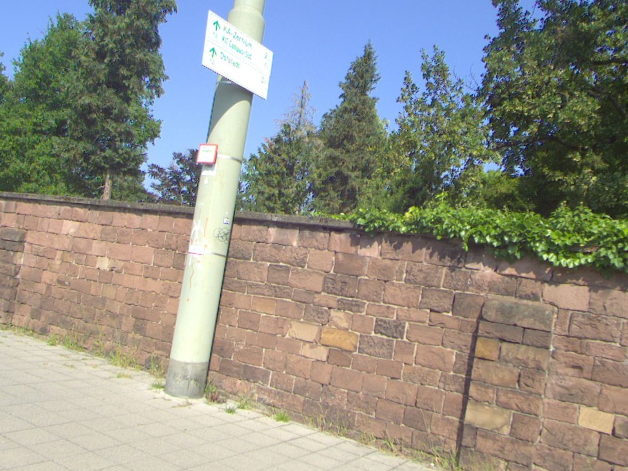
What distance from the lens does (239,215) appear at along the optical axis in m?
6.17

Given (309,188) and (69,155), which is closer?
(69,155)

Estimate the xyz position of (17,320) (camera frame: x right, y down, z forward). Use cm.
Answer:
(-436, 121, 820)

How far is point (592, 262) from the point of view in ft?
14.1

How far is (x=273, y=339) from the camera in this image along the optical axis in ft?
19.0

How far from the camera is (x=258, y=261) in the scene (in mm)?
6055

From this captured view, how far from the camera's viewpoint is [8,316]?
8.16 meters

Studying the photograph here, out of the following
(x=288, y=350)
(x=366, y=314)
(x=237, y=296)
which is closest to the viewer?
(x=366, y=314)

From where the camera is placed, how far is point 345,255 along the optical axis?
217 inches

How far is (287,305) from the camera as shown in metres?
5.75

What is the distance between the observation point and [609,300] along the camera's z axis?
14.1 ft

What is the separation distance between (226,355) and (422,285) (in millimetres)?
2297

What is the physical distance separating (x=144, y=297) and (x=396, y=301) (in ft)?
10.8

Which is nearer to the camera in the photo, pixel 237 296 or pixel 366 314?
pixel 366 314

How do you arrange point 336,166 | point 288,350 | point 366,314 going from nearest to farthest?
point 366,314
point 288,350
point 336,166

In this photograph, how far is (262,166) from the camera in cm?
2629

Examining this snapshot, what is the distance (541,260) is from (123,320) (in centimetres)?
493

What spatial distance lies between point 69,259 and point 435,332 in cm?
526

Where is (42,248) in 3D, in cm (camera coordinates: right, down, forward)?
(-391, 19, 810)

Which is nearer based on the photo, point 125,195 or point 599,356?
point 599,356

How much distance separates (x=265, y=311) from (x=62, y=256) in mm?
3666

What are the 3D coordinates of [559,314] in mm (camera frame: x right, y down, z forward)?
(1927, 601, 4441)

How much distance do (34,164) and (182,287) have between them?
3258 centimetres
